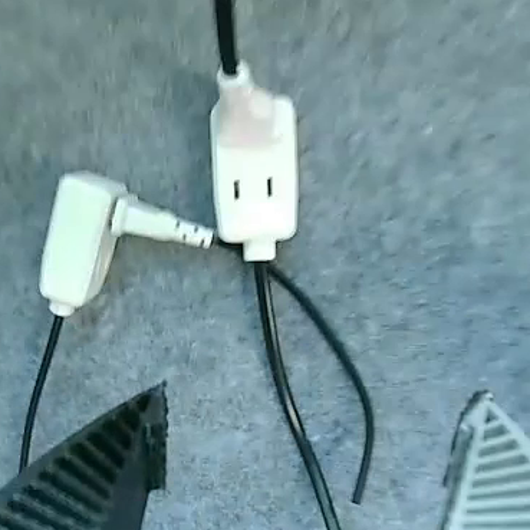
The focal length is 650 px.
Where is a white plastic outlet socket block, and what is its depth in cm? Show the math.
Location: (252, 122)
Opposite edges: (251, 80), (258, 260)
Span in the image = √((258 - 251)² + (260 - 80)²) = 180 px
Real span ≈ 6.5 cm
Depth = focal length × real span / span in the image = 650 × 6.5 / 180 = 23.5 cm
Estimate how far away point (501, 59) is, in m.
0.233
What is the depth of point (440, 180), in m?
0.244
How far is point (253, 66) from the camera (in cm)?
25.5
